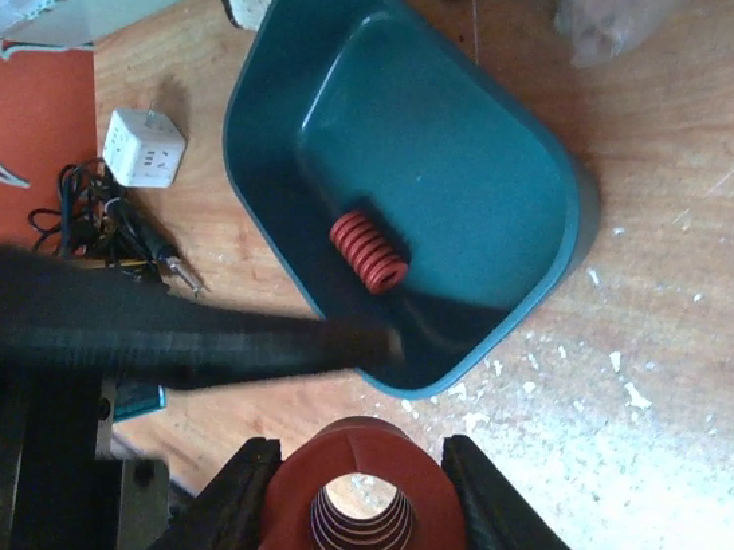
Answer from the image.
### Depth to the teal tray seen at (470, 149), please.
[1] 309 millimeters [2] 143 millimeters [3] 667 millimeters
1

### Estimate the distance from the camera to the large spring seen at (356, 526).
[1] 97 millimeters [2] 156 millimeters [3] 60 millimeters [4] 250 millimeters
1

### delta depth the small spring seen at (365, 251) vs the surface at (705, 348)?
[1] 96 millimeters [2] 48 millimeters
1

